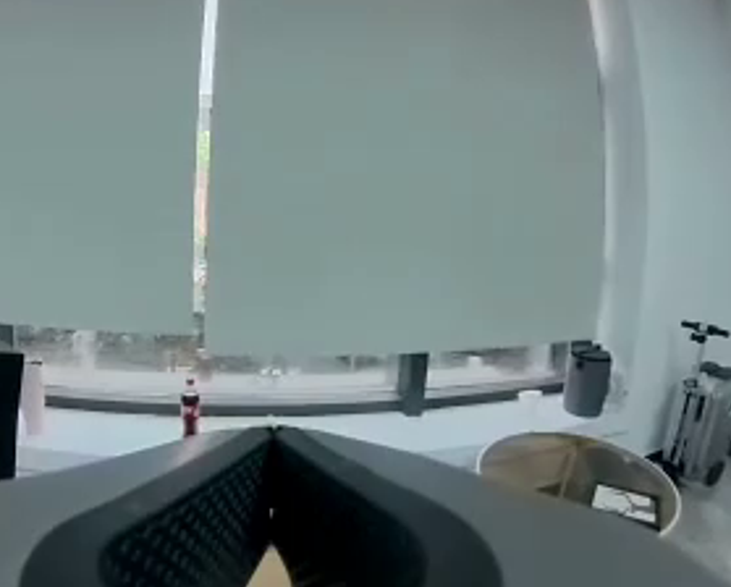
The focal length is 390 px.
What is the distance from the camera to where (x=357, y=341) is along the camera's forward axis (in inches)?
53.33

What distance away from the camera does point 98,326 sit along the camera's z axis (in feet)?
3.560

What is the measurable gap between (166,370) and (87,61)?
1137mm

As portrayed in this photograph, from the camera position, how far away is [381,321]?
1367 millimetres

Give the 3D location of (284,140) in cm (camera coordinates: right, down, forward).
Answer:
(-24.6, -48.2, 116.3)

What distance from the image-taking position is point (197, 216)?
3.690 feet

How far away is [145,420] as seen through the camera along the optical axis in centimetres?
122.1

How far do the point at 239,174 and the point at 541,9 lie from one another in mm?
1400

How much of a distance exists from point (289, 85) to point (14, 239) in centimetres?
103.9

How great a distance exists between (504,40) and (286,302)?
1.273 meters

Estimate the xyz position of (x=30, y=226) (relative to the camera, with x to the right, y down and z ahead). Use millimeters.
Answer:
(-1049, -191, 959)

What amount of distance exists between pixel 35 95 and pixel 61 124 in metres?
0.145

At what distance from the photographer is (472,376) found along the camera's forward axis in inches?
68.72

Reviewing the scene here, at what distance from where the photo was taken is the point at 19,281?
977mm

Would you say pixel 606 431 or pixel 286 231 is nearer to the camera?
pixel 286 231

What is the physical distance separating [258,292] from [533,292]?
1045 millimetres

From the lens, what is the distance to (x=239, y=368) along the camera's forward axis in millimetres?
1445

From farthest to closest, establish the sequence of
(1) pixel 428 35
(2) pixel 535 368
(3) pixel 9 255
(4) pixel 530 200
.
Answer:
(2) pixel 535 368, (4) pixel 530 200, (1) pixel 428 35, (3) pixel 9 255

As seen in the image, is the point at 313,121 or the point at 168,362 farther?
the point at 168,362

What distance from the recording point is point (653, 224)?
1420 mm

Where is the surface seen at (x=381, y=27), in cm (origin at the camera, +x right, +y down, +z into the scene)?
(8.4, -90.1, 118.8)

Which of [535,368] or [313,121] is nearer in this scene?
[313,121]

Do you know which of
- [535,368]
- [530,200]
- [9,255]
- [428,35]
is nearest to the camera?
[9,255]
